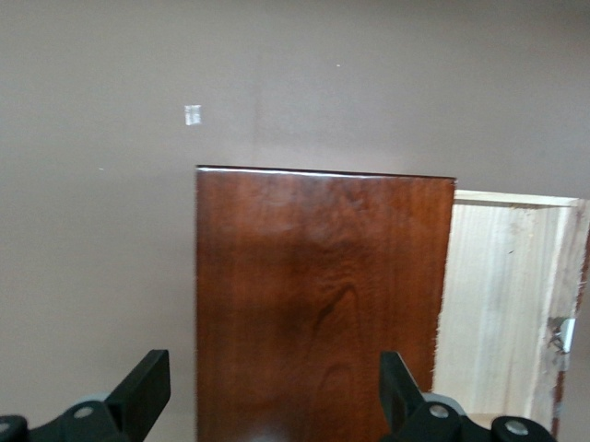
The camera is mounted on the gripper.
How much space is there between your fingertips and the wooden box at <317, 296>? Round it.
20 cm
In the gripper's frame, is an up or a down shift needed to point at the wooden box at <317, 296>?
down
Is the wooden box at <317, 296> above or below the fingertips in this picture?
above
